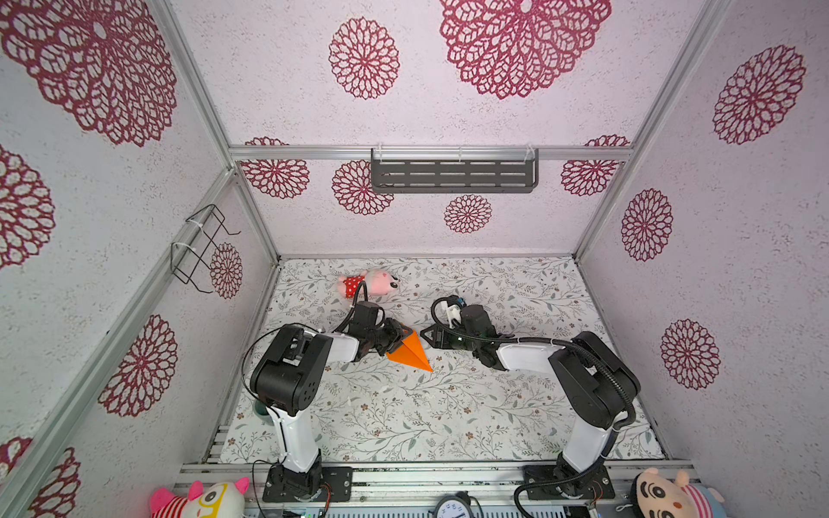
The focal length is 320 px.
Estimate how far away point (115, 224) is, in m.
0.605
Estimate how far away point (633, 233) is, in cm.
99.6
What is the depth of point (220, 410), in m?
0.919
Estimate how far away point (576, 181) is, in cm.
105.2
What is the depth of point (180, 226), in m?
0.780
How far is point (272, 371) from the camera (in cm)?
51.9
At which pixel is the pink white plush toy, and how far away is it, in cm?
(219, 499), 67.1 cm
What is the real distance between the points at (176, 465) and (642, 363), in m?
1.277
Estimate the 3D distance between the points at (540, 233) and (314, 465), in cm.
105.3
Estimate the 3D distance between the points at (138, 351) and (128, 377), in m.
0.052
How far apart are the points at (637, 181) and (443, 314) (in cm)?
71.6
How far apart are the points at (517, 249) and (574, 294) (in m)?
0.272
